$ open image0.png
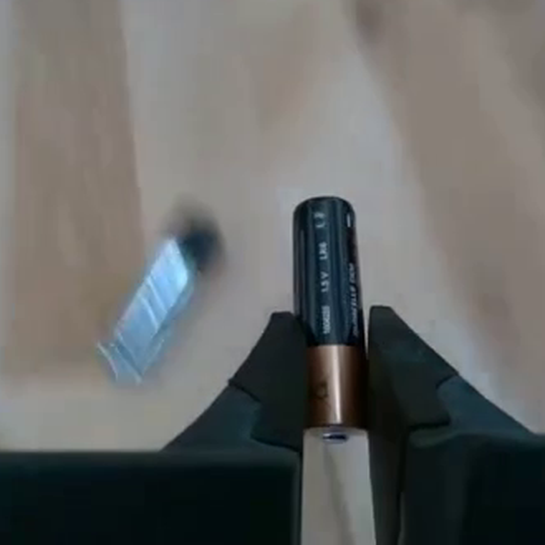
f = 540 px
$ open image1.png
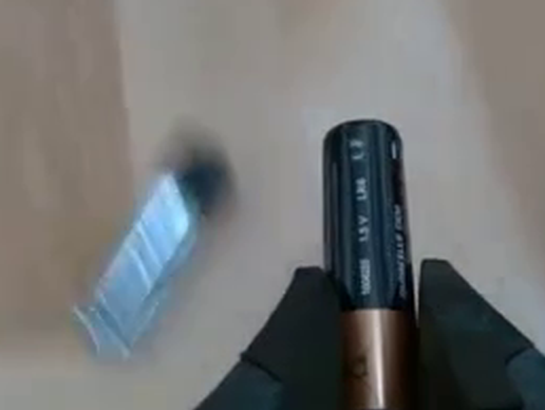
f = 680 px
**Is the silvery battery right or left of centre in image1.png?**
left

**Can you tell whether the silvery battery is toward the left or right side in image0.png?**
left

